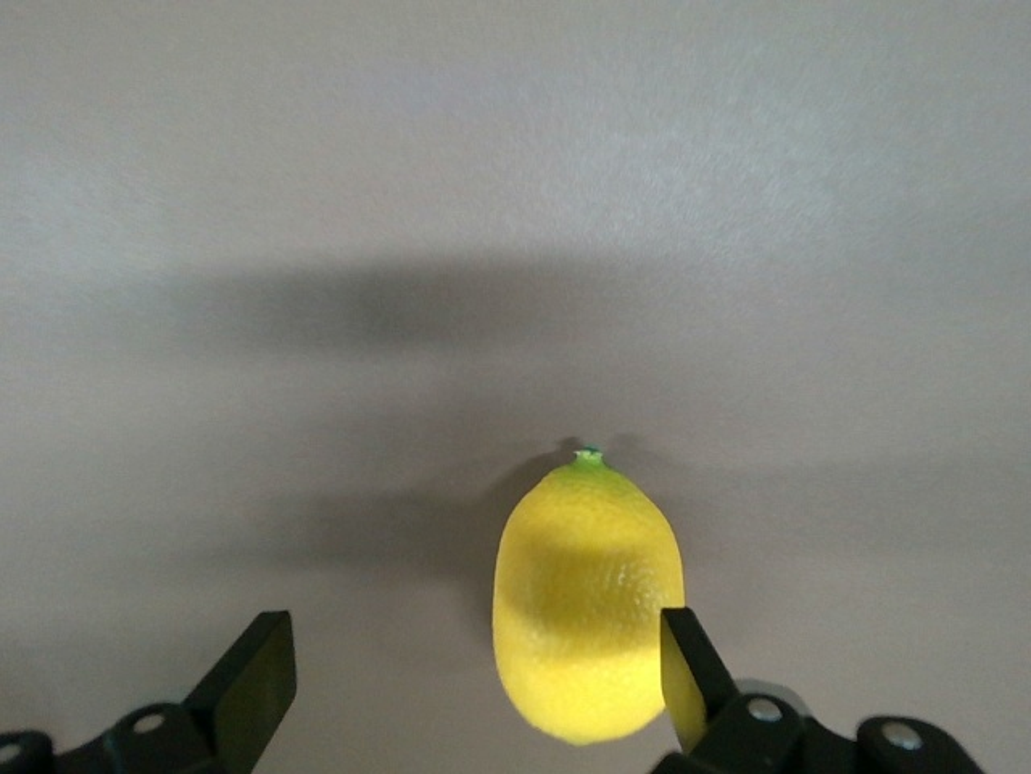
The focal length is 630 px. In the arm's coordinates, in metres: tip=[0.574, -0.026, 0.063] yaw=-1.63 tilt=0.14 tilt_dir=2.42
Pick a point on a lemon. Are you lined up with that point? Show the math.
Lemon: at (588, 571)
Going straight down, the gripper lands at: (491, 561)
Offset right in the picture ~ 0.029 m
Offset up in the picture ~ 0.005 m
Picture right, in the arm's axes = (cos(yaw), sin(yaw)) = (cos(-1.63), sin(-1.63)) = (-0.059, -0.998)
Picture up, in the arm's axes = (-sin(yaw), cos(yaw)) = (0.998, -0.059)
Move = offset right * picture right + offset up * picture up = 0.029 * (-0.059, -0.998) + 0.005 * (0.998, -0.059) = (0.003, -0.029) m
New position = tip + move = (0.574, -0.026) + (0.003, -0.029) = (0.577, -0.055) m
Length of the move = sqrt(0.003**2 + (-0.029)**2) = 0.029 m
Lined up (within 0.02 m)? 0.029 >= 0.02, so no
